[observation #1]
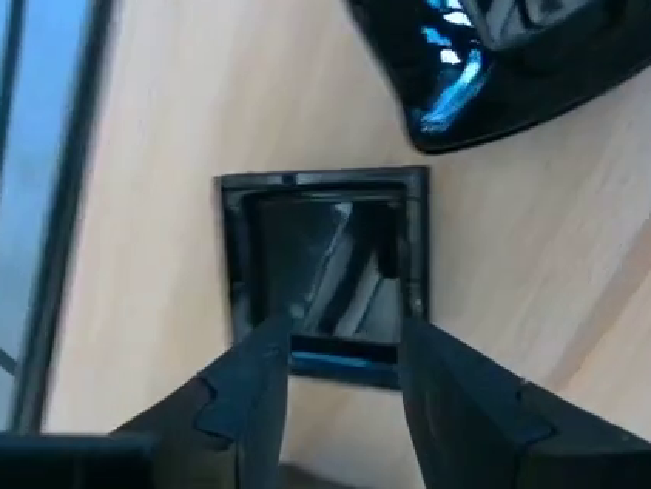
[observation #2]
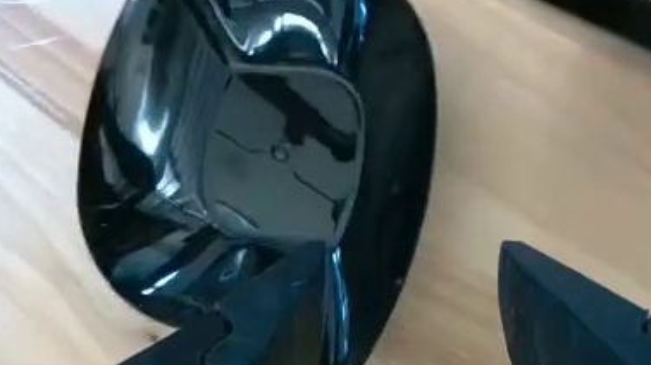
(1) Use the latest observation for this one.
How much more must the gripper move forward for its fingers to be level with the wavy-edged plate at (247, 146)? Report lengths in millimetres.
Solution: 37 mm
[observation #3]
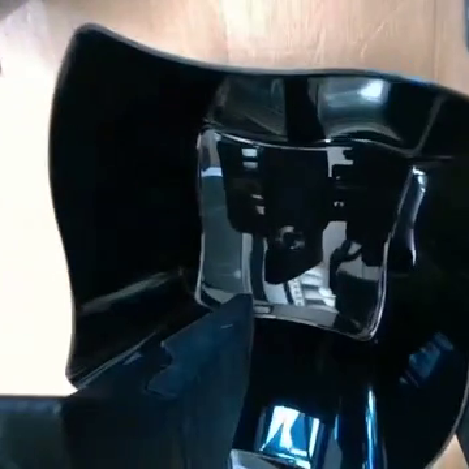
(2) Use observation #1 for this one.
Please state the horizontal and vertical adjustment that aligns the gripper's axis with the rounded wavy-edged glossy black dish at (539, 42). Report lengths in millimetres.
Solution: 46 mm right, 62 mm up
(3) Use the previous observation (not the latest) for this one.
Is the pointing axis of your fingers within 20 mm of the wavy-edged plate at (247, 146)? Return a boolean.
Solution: false
